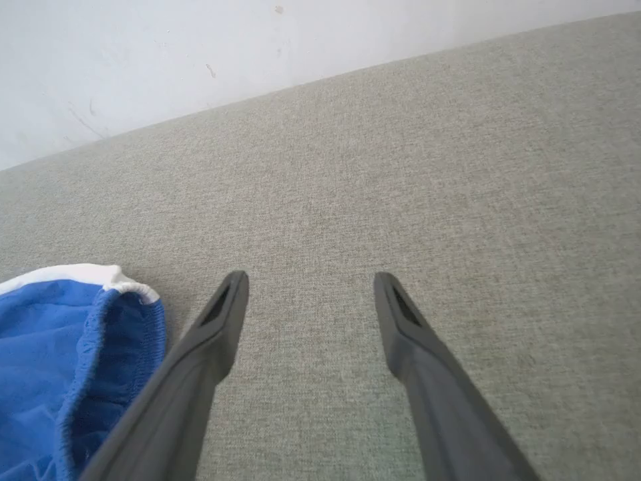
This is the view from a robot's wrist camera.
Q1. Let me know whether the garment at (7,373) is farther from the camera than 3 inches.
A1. Yes.

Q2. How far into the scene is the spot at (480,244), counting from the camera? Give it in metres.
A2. 0.17 metres.

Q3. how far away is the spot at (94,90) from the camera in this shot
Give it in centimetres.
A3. 50 centimetres.

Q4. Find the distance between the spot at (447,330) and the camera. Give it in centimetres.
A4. 15 centimetres.

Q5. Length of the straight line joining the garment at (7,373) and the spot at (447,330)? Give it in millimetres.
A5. 227 millimetres.

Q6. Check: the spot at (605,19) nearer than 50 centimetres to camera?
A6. Yes.

